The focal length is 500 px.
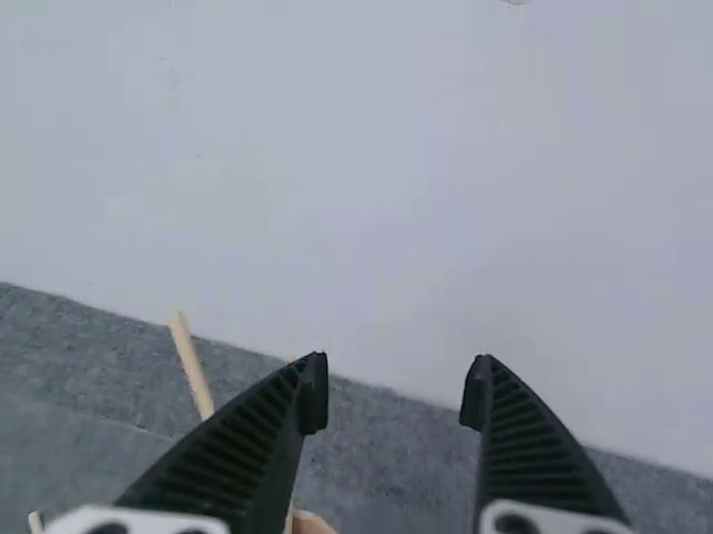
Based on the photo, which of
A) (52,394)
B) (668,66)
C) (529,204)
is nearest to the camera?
(668,66)

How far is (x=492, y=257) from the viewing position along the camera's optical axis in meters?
0.385

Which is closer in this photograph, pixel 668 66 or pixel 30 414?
pixel 668 66

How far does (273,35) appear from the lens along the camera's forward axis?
1.049ft

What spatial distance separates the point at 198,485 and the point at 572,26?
0.305 metres

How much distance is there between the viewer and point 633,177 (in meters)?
0.330

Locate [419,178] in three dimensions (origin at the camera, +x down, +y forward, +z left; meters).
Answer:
(-0.064, 0.358, -0.037)

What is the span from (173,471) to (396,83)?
0.288 meters

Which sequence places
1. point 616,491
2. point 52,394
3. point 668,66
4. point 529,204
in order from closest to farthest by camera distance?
1. point 668,66
2. point 529,204
3. point 52,394
4. point 616,491

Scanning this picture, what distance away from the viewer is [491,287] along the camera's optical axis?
40.1 cm

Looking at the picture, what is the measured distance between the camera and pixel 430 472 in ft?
1.350

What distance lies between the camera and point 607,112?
1.018 ft

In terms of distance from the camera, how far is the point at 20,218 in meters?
0.448

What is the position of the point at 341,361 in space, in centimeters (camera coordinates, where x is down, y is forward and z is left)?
(8.9, 47.8, 2.5)

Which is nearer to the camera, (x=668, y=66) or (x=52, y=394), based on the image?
(x=668, y=66)

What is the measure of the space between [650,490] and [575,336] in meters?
0.165

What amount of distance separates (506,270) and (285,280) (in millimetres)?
185

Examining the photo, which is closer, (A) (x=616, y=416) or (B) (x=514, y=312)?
(B) (x=514, y=312)

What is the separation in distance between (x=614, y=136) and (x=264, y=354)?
1.113 ft

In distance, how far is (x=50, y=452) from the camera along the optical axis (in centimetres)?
35.8

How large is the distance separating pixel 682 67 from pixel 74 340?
495 millimetres

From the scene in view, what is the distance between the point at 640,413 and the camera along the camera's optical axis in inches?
17.68

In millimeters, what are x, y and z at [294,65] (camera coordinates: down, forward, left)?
(-132, 328, 48)
